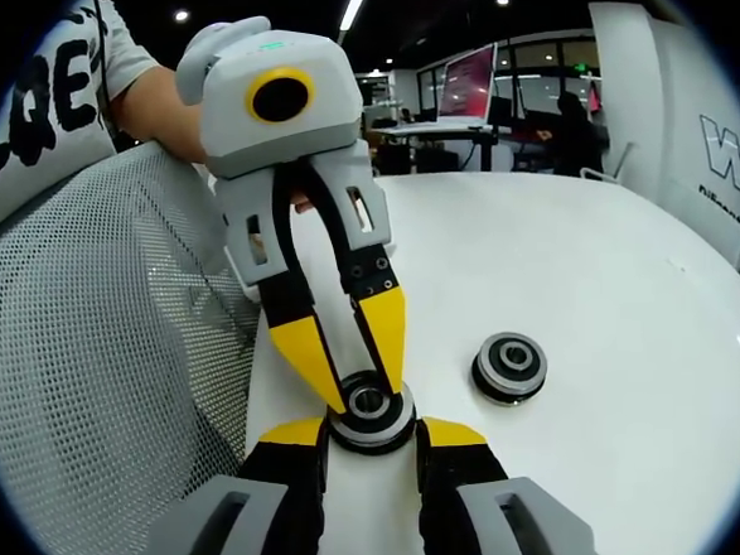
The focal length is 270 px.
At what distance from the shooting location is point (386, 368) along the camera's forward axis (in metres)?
0.113

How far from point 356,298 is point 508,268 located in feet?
0.584

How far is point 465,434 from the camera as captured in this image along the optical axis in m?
0.080

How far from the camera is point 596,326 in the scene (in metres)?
0.154

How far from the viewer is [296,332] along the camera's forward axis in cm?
10.6

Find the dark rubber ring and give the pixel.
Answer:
(372, 443)

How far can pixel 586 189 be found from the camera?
50.2cm

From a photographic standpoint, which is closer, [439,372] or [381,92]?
[439,372]

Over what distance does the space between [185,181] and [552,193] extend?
611 mm

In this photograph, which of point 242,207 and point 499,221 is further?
point 499,221

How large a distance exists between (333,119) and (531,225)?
1.028 feet

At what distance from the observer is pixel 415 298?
204mm

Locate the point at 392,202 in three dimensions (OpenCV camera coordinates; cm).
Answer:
(3.4, -11.4, 39.5)

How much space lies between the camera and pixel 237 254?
0.111 meters

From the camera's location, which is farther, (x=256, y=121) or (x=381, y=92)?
(x=381, y=92)

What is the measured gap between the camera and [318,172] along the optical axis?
0.122 meters

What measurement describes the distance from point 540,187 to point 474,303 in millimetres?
465

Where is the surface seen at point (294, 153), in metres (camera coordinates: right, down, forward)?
(-0.036, -0.059, 0.113)
